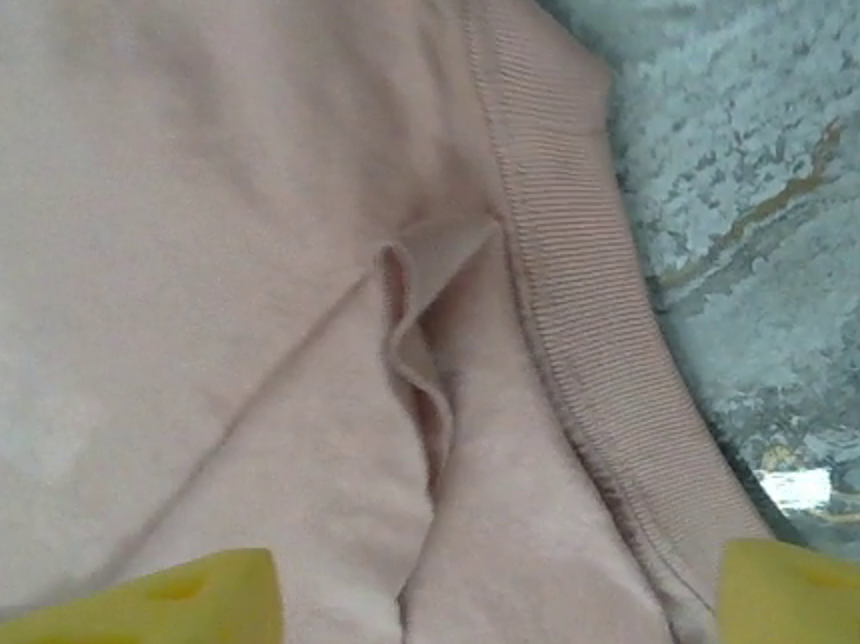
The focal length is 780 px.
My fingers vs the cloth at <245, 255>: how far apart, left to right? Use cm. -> 5.5 cm to the left
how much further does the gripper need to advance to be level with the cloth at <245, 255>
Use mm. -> roughly 90 mm
